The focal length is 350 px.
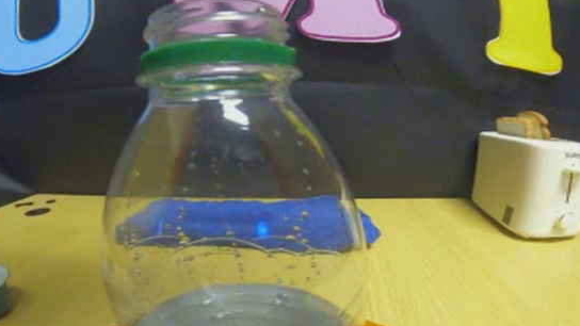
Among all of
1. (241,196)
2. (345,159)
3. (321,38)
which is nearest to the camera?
(241,196)

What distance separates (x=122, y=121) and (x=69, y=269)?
1.045ft

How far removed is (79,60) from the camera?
0.480 m

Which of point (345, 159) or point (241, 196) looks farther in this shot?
point (345, 159)

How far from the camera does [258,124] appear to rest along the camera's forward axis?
2.87 inches

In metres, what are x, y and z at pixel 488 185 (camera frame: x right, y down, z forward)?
(0.326, 0.034, 0.484)

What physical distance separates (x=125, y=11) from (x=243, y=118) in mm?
542

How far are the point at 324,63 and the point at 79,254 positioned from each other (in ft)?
1.520

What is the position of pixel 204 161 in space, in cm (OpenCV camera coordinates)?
(-1.7, 0.0, 6.8)

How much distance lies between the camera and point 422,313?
24.6 cm

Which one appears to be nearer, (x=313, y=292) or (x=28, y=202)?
(x=313, y=292)

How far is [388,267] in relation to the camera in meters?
0.337

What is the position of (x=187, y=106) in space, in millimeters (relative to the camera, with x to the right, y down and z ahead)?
(-22, -15, 72)

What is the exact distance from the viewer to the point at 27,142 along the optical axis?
1.754 feet

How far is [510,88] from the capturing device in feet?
1.642

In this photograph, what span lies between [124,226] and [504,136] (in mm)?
522

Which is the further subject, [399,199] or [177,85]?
[399,199]

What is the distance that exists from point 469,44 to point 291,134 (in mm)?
555

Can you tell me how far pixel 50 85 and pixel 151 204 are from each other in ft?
2.007

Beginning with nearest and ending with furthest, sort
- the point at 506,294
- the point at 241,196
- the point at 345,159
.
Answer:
1. the point at 241,196
2. the point at 506,294
3. the point at 345,159

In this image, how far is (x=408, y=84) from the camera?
0.514m

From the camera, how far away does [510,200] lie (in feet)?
1.320

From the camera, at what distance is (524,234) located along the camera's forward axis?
14.97 inches
